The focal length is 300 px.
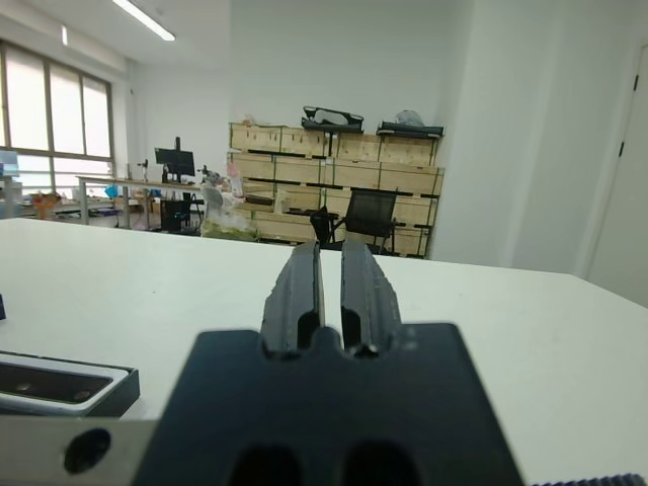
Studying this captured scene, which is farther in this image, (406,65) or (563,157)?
(406,65)

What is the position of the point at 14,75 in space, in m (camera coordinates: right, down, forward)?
(-3.714, -2.143, 3.264)

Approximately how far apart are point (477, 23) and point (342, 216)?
180.2cm

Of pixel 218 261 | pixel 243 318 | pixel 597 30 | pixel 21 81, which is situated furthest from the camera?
pixel 21 81

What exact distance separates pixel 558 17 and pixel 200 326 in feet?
10.38

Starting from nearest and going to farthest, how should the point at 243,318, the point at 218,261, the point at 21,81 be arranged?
the point at 243,318 < the point at 218,261 < the point at 21,81

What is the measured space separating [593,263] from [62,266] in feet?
10.16

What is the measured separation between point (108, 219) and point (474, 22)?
4295 mm

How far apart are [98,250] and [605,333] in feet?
2.65

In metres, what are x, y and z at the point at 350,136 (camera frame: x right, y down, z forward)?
(0.155, -1.192, 2.890)

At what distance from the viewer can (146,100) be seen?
13.950 feet

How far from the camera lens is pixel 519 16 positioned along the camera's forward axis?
2185 millimetres

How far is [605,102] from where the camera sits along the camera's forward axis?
217.0 centimetres

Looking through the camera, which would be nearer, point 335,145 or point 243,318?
point 243,318

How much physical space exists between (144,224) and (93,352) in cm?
427.9

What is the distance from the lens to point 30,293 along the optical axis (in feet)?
1.12

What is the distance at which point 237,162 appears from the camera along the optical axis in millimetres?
3110

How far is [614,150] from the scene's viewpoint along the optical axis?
2211 millimetres

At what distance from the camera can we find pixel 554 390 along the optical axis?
0.824 ft

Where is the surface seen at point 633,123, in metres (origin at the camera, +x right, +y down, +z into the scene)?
(2.153, -0.988, 2.089)

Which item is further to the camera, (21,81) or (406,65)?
(21,81)

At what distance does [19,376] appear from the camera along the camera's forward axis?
17.5 centimetres

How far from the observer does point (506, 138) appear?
7.676 ft
